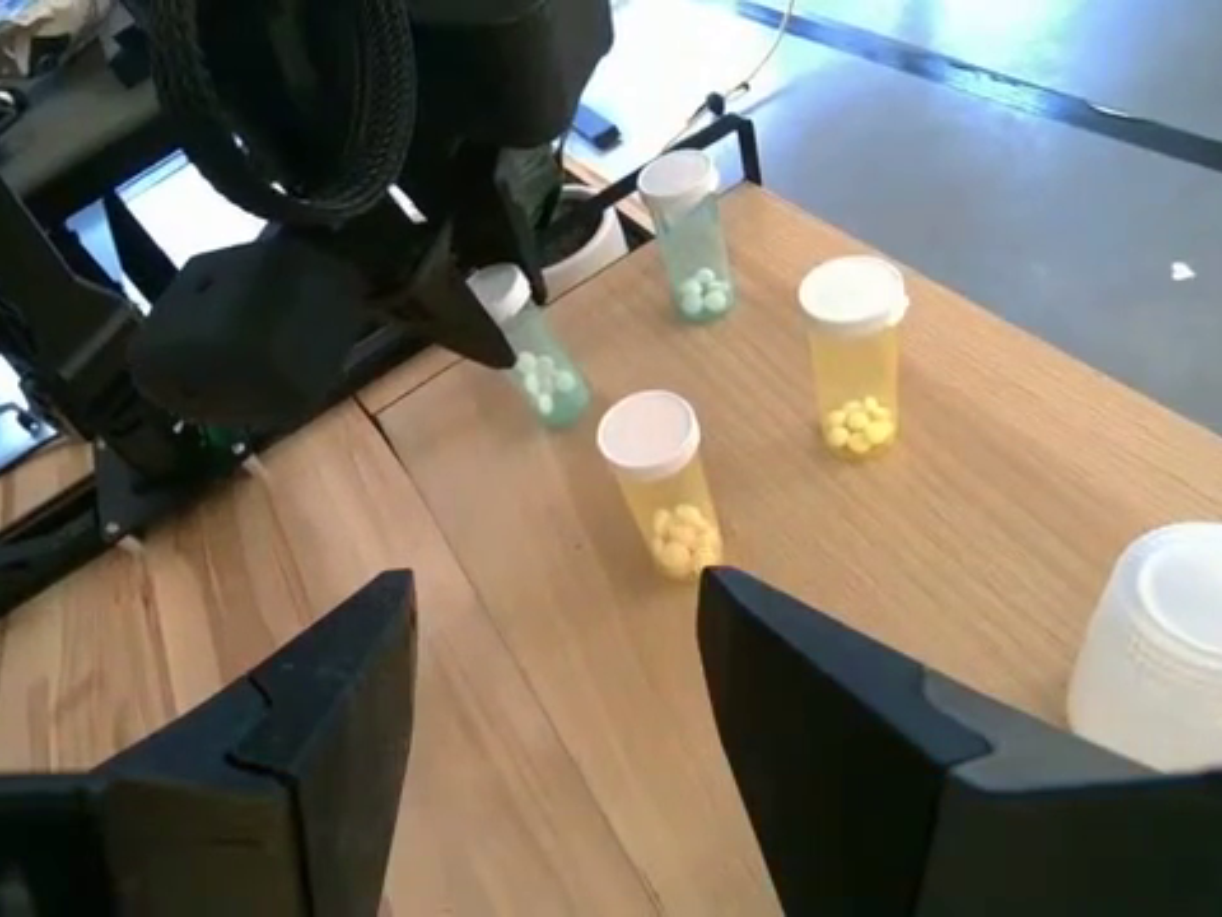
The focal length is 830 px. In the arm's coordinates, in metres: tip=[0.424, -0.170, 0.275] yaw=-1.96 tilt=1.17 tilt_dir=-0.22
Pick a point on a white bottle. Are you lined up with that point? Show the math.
White bottle: pixel (1190, 635)
Where the gripper would land if lowered straight down: (735, 898)
Gap right in the picture ~ 0.093 m
Gap up in the picture ~ 0.016 m
Picture right, in the arm's axes = (cos(yaw), sin(yaw)) = (cos(-1.96), sin(-1.96)) = (-0.379, -0.925)
Picture up, in the arm's axes = (-sin(yaw), cos(yaw)) = (0.925, -0.379)
Move = gap right * picture right + gap up * picture up = 0.093 * (-0.379, -0.925) + 0.016 * (0.925, -0.379) = (-0.020, -0.092) m
Goal = tip + move = (0.424, -0.170) + (-0.020, -0.092) = (0.404, -0.262) m
Distance to move = sqrt((-0.020)**2 + (-0.092)**2) = 0.094 m
Lined up (within 0.02 m)? 0.094 >= 0.02, so no
